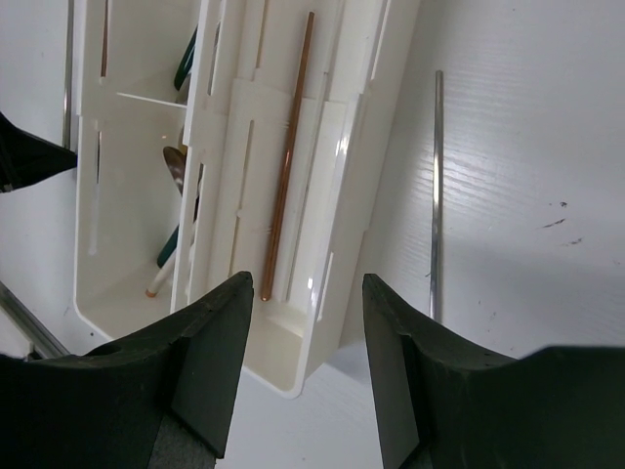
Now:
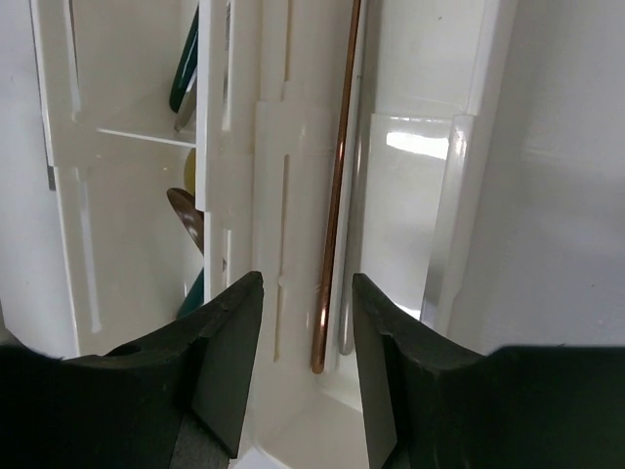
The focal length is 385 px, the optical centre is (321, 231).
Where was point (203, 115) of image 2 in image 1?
[195, 81]
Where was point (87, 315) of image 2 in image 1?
[88, 239]
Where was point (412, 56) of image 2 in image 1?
[349, 61]
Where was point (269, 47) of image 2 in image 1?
[246, 42]
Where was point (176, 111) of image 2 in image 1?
[178, 89]
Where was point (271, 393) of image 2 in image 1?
hidden
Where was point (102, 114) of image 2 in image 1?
[121, 82]
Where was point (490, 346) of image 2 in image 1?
[387, 276]
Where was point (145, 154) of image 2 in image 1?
[150, 119]
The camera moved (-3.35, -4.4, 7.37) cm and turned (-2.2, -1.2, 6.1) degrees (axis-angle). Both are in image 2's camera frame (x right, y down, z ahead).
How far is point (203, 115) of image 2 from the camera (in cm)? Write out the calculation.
Match in image 1: (195, 81)
Lens distortion: small
With the camera's turn undone = (195, 81) rotated by (2.2, 1.2, -6.1) degrees = (186, 79)
Disparity in y = 79 - 115 = -36 px
Pixels from centre = 79 - 231 = -152 px
Depth = (focal length × move down - pixels from centre × move ahead) / disparity = (385 × (-4.4) - (-152) × 7.37) / (-36) = (-1694 - (-1120.24)) / (-36) = -573.76 / (-36) = 15.9 cm
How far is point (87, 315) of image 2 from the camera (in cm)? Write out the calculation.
Match in image 1: (88, 239)
Lens distortion: small
With the camera's turn undone = (88, 239) rotated by (2.2, 1.2, -6.1) degrees = (101, 248)
Disparity in y = 248 - 315 = -67 px
Pixels from centre = 248 - 231 = 17 px
Depth = (focal length × move down - pixels from centre × move ahead) / disparity = (385 × (-4.4) - 17 × 7.37) / (-67) = (-1694 - 125.29) / (-67) = -1819.29 / (-67) = 27.2 cm
